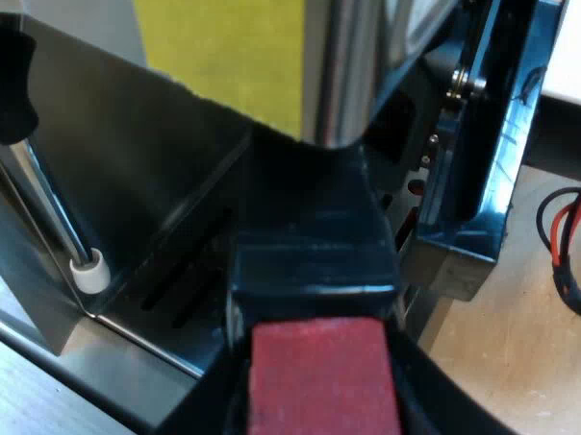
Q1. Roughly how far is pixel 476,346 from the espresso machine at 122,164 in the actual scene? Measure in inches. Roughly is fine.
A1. Roughly 8 inches.

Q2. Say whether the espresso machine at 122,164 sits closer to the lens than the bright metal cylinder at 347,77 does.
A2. Nope.

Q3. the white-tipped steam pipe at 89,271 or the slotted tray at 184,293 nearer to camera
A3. The white-tipped steam pipe.

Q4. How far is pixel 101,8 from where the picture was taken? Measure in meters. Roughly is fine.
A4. Roughly 0.08 meters.

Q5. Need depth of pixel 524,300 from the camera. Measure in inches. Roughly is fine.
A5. Roughly 13 inches.

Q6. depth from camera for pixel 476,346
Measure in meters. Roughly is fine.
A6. Roughly 0.31 meters.

